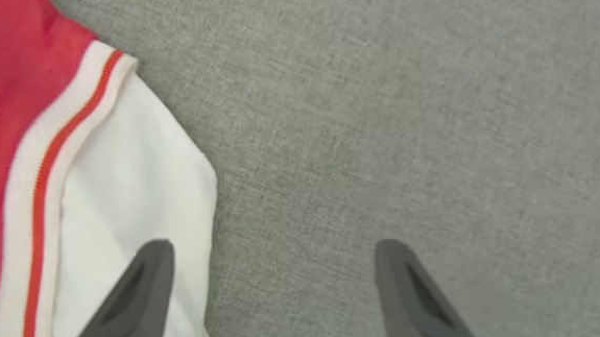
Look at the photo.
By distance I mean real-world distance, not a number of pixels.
Please estimate how far the point at 320,99 lies from the point at 151,3. Round it. Tell me briefly. Answer: approx 3 in
Please estimate how far the point at 184,248 lies from the point at 506,40. Round it. Tell me briefly. Answer: approx 6 in
Please estimate how far the point at 150,55 lies from the point at 595,268. Round it. Tell me briefly. Answer: approx 8 in
Compare the depth of the point at 151,3 and the point at 506,40. Which is farther? Answer in a sentence. Answer: I think the point at 506,40.
Looking at this photo, would you say the point at 595,268 is nearer to the camera than the point at 150,55? Answer: no
